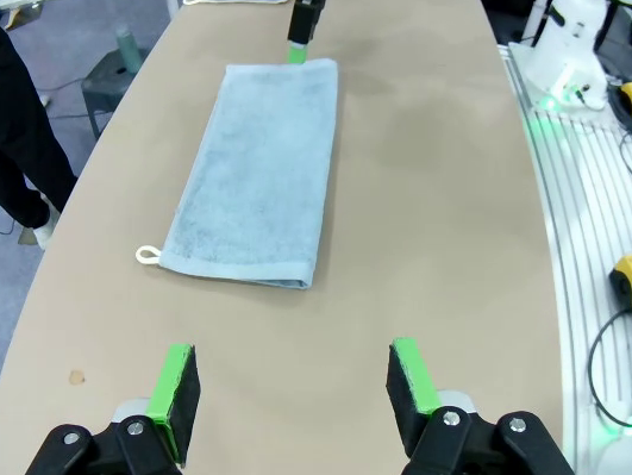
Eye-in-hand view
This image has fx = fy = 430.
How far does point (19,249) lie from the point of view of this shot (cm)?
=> about 144.2 cm
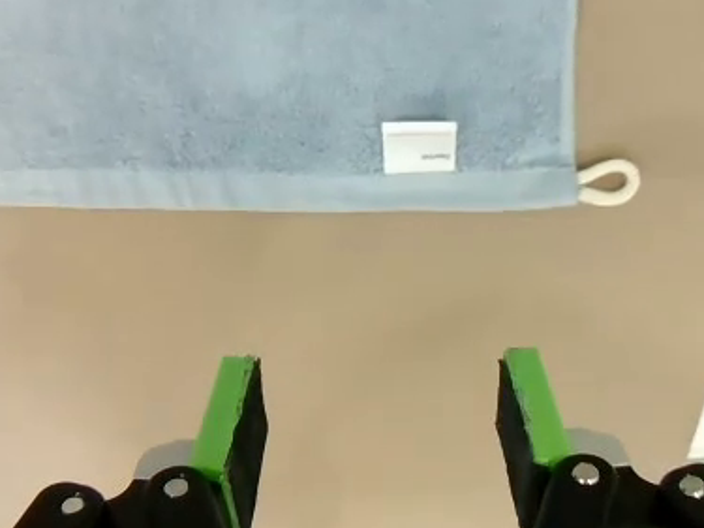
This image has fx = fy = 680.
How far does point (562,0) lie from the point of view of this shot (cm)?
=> about 26.6 cm
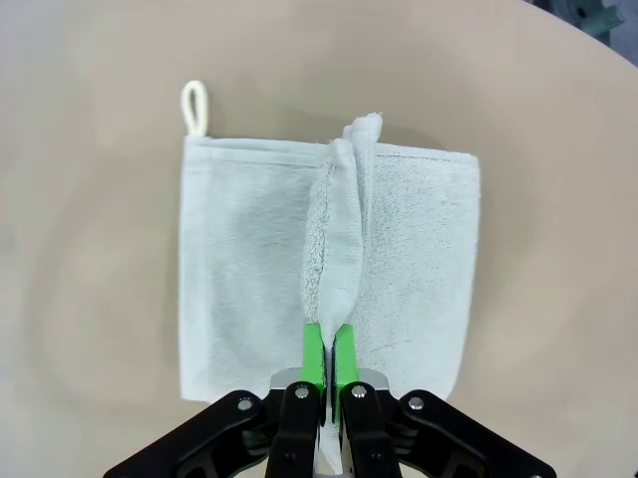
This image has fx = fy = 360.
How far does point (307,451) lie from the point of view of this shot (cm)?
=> about 7.9 cm
